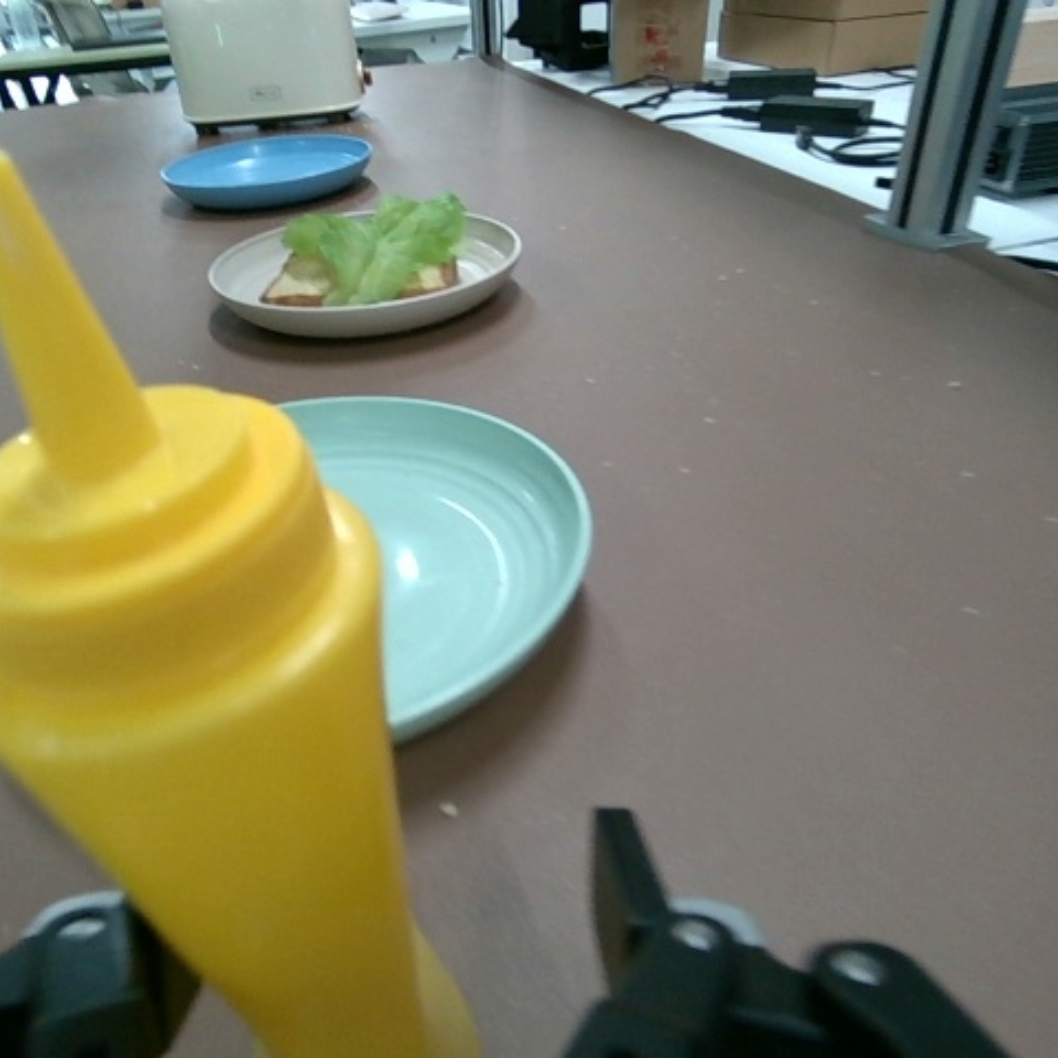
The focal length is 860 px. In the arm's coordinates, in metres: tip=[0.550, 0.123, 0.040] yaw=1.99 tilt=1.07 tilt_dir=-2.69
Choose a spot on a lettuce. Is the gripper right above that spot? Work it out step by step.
Lettuce: at (373, 254)
Where the gripper would land: (440, 957)
Error right in the image ≈ -0.044 m
Error up in the image ≈ 0.417 m
Image right, in the arm's axes = (cos(yaw), sin(yaw)) = (cos(1.99), sin(1.99)) = (-0.407, 0.913)
Image up, in the arm's axes = (-sin(yaw), cos(yaw)) = (-0.913, -0.407)
Move = error right · image right + error up · image up = -0.044 · (-0.407, 0.913) + 0.417 · (-0.913, -0.407) = (-0.363, -0.210) m
New position = tip + move = (0.550, 0.123) + (-0.363, -0.210) = (0.187, -0.087) m
Length of the move = √((-0.363)² + (-0.210)²) = 0.419 m
Lined up (within 0.02 m)? 0.419 ≥ 0.02, so no
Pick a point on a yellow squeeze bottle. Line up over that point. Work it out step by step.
Yellow squeeze bottle: at (157, 583)
Where the gripper would land: (440, 957)
Error right in the image ≈ -0.007 m
Error up in the image ≈ -0.048 m (as if seen from straight overhead; perspective puts the point's pixel above the landing spot)
Image right, in the arm's axes = (cos(yaw), sin(yaw)) = (cos(1.99), sin(1.99)) = (-0.407, 0.913)
Image up, in the arm's axes = (-sin(yaw), cos(yaw)) = (-0.913, -0.407)
Move = error right · image right + error up · image up = -0.007 · (-0.407, 0.913) + (-0.048) · (-0.913, -0.407) = (0.047, 0.013) m
New position = tip + move = (0.550, 0.123) + (0.047, 0.013) = (0.597, 0.136) m
Length of the move = √(0.047² + 0.013²) = 0.049 m
Lined up to begin with (within 0.02 m)? 0.049 ≥ 0.02, so no
